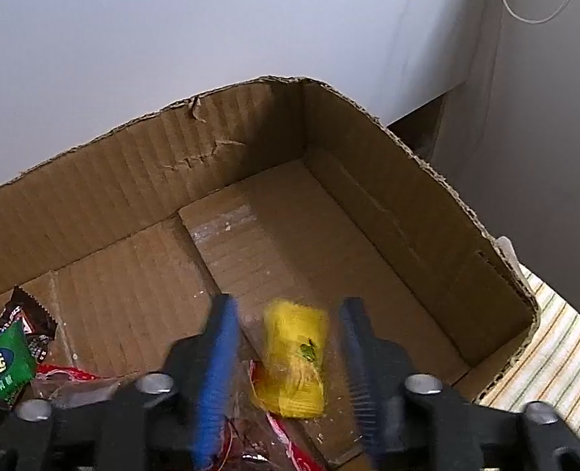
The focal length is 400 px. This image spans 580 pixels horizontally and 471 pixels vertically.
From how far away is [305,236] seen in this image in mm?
203

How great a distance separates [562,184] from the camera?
0.41 meters

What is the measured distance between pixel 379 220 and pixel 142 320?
12.2 cm

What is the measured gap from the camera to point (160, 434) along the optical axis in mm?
68

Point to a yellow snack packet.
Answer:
[295,362]

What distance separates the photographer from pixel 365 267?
0.19m

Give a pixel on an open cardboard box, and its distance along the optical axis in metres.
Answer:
[151,120], 0.176 metres

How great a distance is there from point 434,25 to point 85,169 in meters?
0.37

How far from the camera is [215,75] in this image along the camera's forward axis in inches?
10.27

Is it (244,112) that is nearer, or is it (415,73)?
(244,112)

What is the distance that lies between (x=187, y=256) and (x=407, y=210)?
108mm

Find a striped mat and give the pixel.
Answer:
[576,415]

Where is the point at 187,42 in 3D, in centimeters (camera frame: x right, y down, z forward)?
(-6.5, -12.2, 22.9)

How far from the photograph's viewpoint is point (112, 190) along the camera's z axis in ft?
0.61

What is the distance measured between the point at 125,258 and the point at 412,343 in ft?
0.48

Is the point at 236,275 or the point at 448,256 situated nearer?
the point at 448,256

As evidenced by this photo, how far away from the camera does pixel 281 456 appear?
0.12 metres

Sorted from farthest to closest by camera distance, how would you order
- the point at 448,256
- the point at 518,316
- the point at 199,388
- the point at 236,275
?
1. the point at 236,275
2. the point at 448,256
3. the point at 518,316
4. the point at 199,388

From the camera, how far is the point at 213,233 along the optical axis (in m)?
0.20

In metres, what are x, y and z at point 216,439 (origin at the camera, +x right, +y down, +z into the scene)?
(-0.015, 0.042, 0.073)
